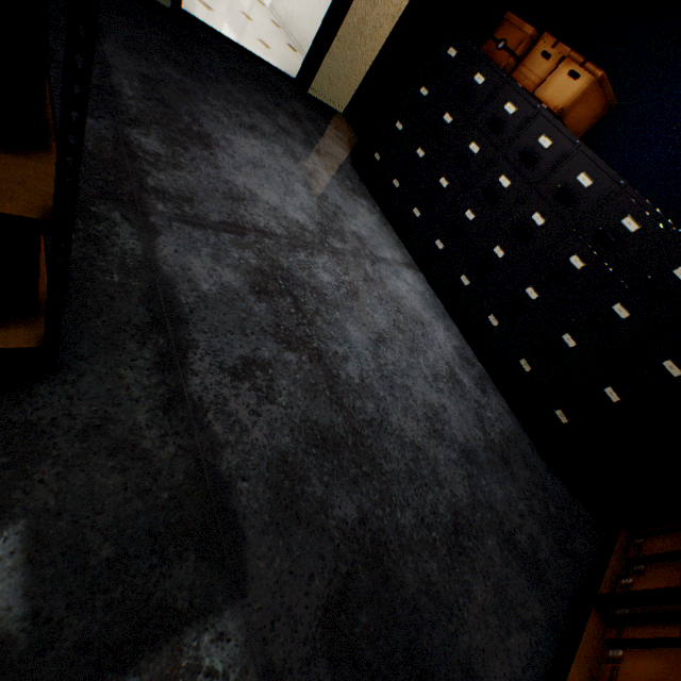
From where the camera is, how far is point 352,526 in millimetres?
1226

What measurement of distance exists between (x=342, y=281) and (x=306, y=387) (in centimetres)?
89

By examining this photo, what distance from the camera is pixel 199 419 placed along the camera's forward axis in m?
1.12

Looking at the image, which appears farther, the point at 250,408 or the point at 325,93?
the point at 325,93

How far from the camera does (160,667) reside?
0.76 metres

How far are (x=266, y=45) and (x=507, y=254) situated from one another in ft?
13.9

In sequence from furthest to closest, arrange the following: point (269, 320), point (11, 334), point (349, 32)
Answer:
point (349, 32), point (269, 320), point (11, 334)

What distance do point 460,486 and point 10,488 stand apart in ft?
5.48

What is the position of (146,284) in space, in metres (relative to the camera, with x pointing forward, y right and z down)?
(1.30, -0.74, -0.21)

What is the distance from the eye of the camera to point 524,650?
1.35m

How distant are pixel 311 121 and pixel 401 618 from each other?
13.5ft

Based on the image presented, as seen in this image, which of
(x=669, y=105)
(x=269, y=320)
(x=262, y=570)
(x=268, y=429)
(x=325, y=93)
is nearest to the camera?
(x=262, y=570)

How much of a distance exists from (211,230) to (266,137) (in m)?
1.48

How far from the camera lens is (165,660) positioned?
0.77 meters

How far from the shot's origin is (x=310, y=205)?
248 centimetres

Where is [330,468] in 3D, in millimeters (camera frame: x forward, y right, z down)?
(1309, -39, 493)

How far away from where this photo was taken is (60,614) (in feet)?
2.35

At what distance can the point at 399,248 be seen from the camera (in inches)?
119

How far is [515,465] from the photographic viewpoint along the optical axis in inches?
82.4

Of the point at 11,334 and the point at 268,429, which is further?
the point at 268,429

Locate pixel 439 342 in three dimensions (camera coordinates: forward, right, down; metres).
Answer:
(2.45, 0.72, 0.01)

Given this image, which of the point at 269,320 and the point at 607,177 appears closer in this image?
the point at 269,320

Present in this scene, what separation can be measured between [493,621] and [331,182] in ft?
10.0
